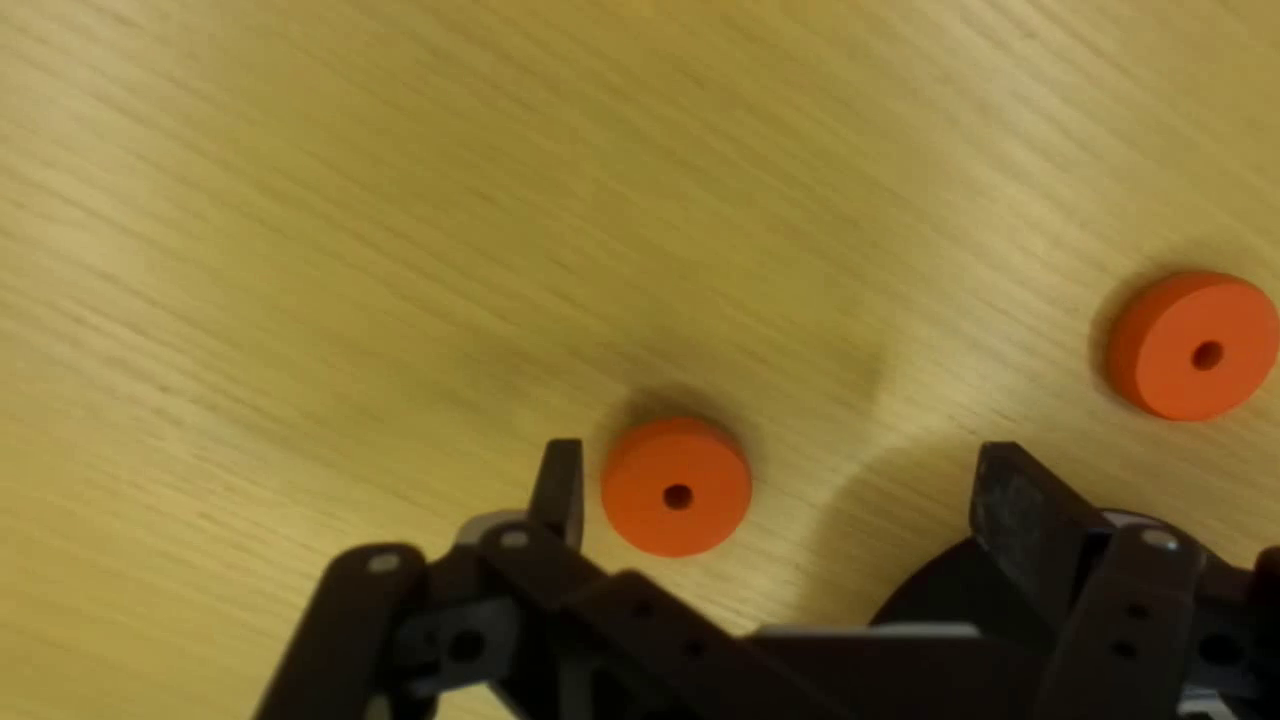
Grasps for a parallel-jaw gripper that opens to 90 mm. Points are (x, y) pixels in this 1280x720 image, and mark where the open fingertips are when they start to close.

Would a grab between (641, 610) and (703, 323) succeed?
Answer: Yes

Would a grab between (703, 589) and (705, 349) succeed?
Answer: Yes

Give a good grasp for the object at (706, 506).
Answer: [[557, 500], [789, 457]]

